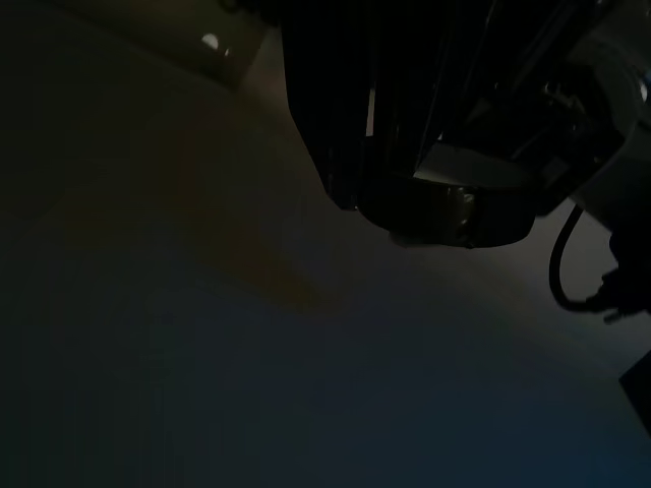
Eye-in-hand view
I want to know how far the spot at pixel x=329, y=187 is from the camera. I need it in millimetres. 93 mm.
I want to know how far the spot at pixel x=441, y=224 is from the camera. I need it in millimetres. 91 mm.
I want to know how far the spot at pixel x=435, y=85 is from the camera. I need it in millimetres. 68 mm.
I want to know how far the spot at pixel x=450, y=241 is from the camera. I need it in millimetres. 94 mm.
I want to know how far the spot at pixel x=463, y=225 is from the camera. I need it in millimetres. 91 mm.
